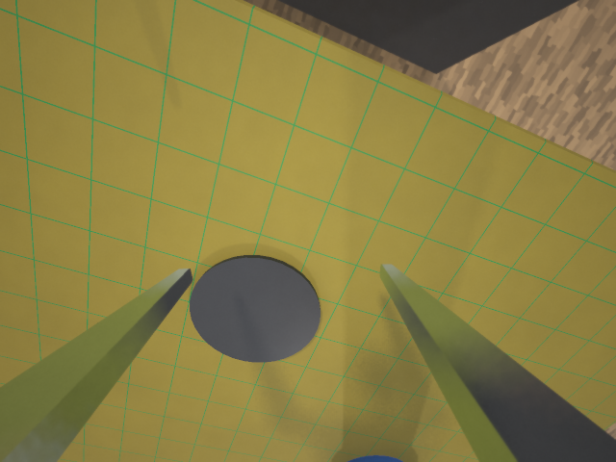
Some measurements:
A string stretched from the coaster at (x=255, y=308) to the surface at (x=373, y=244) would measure 3.7 inches.
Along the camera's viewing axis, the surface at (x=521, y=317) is 6.9 inches out.
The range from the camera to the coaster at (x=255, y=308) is 6.5 inches.
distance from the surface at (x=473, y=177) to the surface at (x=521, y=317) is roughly 4.8 inches
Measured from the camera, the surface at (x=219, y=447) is 9.1 inches away.
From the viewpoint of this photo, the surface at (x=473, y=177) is 5.4 inches away.
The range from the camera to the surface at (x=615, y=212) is 5.7 inches.
